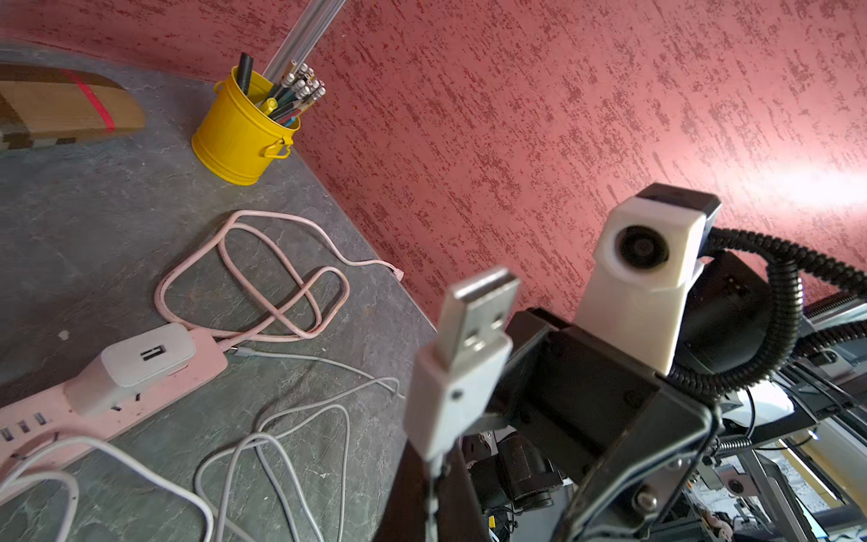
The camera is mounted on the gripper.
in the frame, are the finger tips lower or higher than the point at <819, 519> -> Higher
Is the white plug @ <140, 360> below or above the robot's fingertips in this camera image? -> Above
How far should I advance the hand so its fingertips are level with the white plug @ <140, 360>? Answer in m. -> About 0.081m
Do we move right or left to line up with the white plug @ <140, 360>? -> Left
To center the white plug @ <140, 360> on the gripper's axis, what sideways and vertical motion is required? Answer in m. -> Left: 0.179m and down: 0.044m
